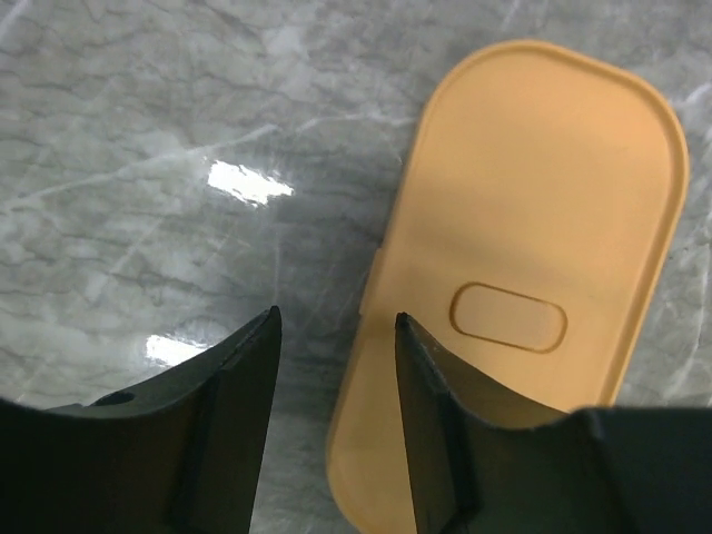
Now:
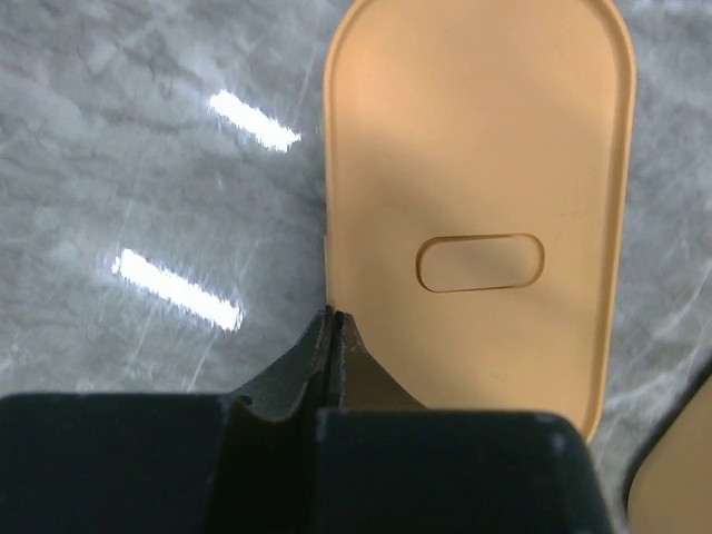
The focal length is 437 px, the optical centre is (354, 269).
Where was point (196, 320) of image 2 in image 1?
hidden
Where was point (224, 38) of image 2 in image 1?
[196, 242]
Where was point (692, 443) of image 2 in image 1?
out of view
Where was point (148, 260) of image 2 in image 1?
hidden
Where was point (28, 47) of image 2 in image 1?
[33, 295]
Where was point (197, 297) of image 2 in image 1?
hidden
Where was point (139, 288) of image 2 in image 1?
hidden
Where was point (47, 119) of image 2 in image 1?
[60, 350]
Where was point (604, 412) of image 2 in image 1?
hidden
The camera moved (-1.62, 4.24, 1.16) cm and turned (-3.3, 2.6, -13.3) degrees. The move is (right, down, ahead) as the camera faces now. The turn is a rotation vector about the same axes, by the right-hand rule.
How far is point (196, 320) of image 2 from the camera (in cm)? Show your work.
Match in image 1: hidden, so can't triangulate
Estimated depth ≈ 15.6 cm
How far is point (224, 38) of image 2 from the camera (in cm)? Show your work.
Match in image 1: (196, 242)
Lens distortion: small
With the camera's turn undone = (196, 242) rotated by (3.3, -2.6, 13.3) degrees = (186, 177)
Disparity in y = 177 - 38 = 139 px
Pixels from centre = 177 - 269 = -92 px
Depth = (focal length × move down - pixels from centre × move ahead) / disparity = (437 × 4.24 - (-92) × 1.16) / 139 = (1852.88 - (-106.72)) / 139 = 1959.6 / 139 = 14.1 cm
